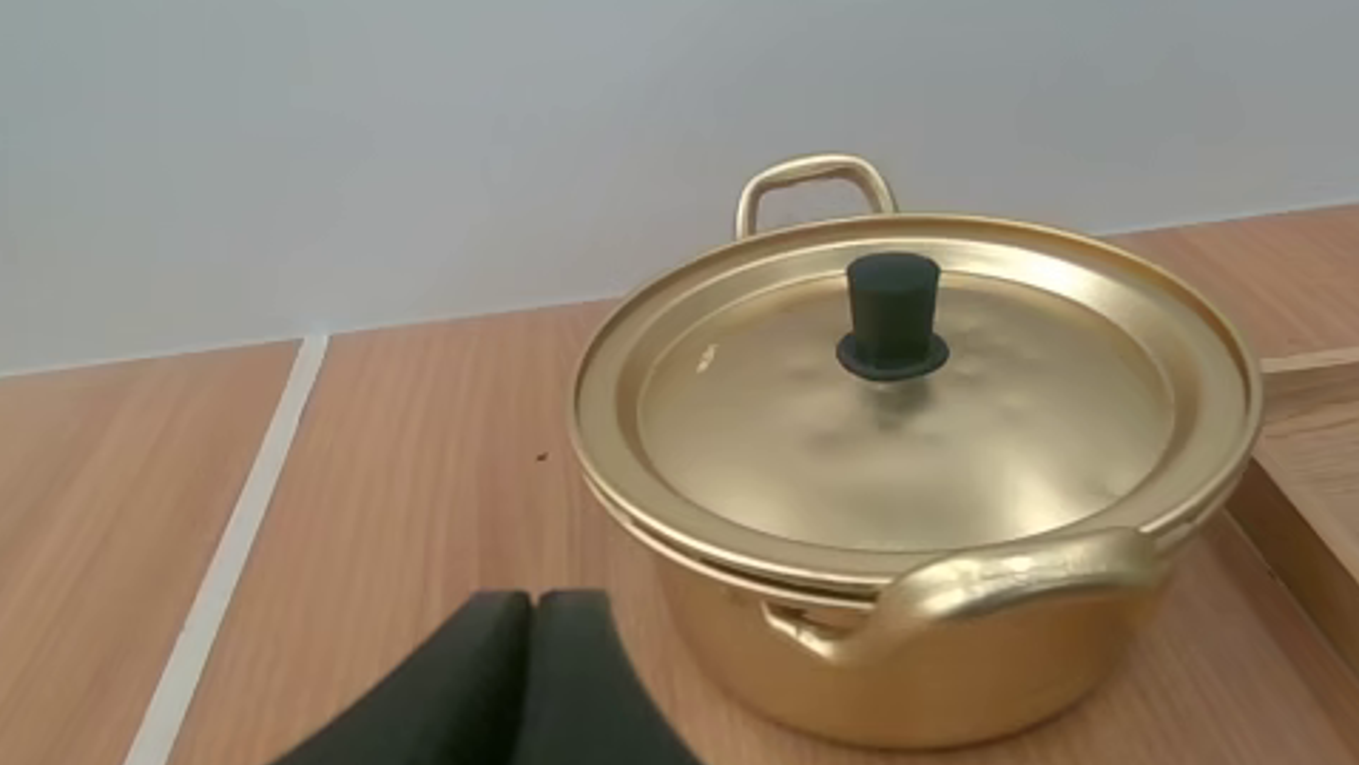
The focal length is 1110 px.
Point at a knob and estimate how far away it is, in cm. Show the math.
Pixel: (894, 345)
Endpoints: (892, 251), (892, 379)
Apparent size = 379 − 251 = 128 px
Real size ≈ 3.2 cm
Distance from the camera = focal length × real size / apparent size = 1110 × 3.2 / 128 = 27.8 cm
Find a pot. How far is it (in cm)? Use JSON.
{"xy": [919, 453], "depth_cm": 25.2}
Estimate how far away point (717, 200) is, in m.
0.475
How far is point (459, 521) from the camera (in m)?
0.372
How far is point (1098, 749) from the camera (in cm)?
26.7
